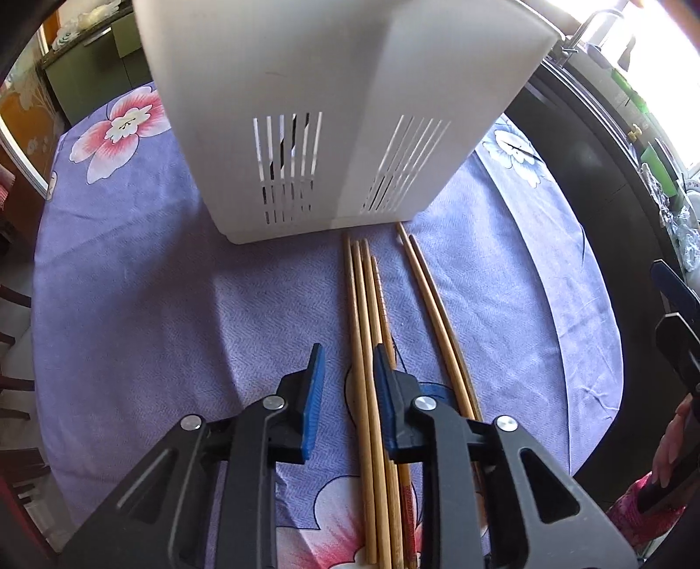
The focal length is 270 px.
From where the camera stands, is the point at [181, 361] or the point at [505, 222] closer?
Answer: point at [181, 361]
From where the camera stands, is the point at [482, 172] or the point at [190, 261] closer?
Answer: point at [190, 261]
From where the camera stands, is the point at [258, 188] or the point at [234, 365] closer?
Answer: point at [258, 188]
How far is the point at [144, 295] from where the picture was taken (centimeters)? Roughly is fine.
Answer: 14
